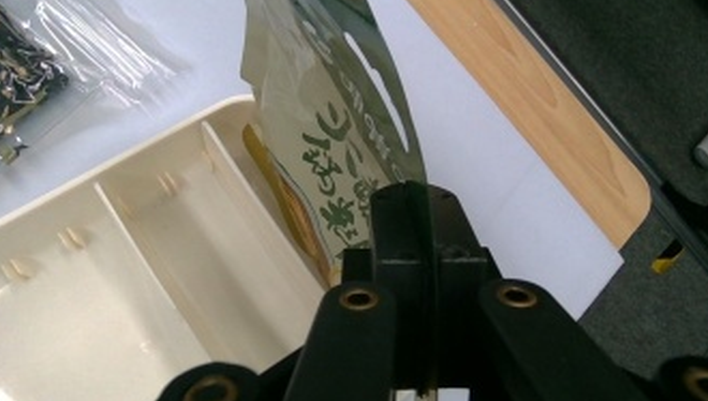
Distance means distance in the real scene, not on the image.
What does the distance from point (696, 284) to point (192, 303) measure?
1273 millimetres

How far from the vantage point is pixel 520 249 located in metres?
0.29

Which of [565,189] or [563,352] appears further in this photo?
[565,189]

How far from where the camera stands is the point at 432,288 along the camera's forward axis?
79 millimetres

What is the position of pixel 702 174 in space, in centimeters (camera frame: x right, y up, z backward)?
(93.0, 6.8, -120.0)

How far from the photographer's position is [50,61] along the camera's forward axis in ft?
0.79

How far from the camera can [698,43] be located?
1.30 m

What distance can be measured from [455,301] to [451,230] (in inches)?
0.61

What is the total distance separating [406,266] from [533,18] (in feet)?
4.23

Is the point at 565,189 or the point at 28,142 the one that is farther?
the point at 565,189

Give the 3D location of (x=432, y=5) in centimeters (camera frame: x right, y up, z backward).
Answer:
(5.7, 14.2, -33.3)

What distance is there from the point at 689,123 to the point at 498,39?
3.941 feet

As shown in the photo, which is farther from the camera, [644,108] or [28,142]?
[644,108]

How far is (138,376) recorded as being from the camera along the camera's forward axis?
228 mm

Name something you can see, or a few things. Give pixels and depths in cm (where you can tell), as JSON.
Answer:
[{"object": "pouch", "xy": [331, 93]}, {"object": "tray", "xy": [78, 296], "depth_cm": 22.9}]

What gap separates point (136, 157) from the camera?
0.20 metres

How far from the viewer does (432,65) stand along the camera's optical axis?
307mm

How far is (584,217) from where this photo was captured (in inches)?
12.22
